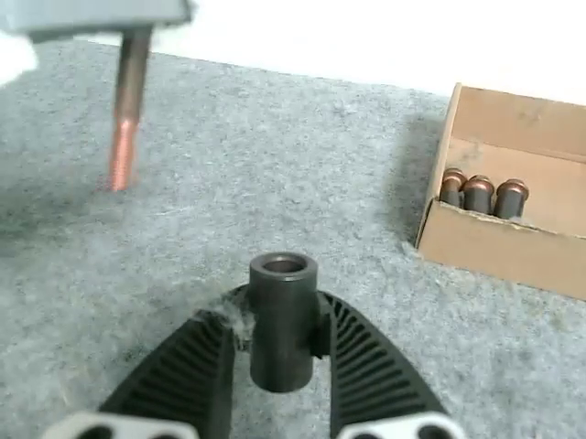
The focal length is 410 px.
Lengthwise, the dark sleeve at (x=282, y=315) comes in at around 4.0 centimetres.
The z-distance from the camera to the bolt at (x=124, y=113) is 15.7 centimetres.
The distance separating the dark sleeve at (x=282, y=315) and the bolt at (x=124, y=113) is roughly 10.3 centimetres.
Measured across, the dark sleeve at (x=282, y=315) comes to 1.8 centimetres.
